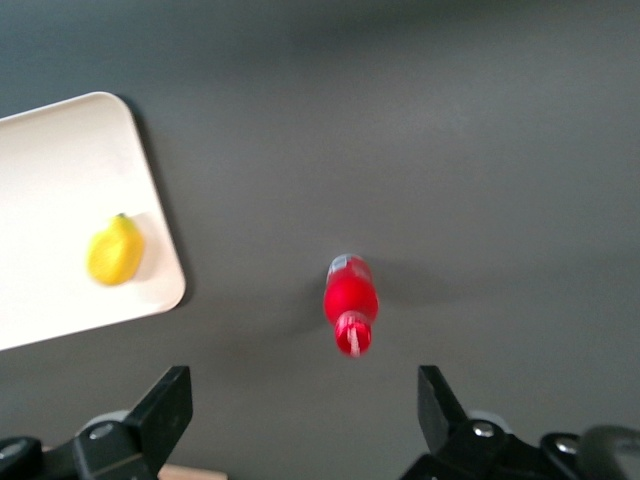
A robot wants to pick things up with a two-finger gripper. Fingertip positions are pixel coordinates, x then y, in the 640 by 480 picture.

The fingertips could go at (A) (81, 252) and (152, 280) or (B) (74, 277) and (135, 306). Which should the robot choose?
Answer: A

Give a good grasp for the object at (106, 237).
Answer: [[95, 226], [139, 285]]

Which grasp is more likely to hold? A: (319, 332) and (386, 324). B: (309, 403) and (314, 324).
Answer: A

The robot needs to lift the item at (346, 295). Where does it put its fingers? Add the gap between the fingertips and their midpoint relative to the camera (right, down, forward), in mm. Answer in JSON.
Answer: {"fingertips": [[321, 321], [381, 313]], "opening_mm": 49, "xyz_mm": [22, 61, 308]}

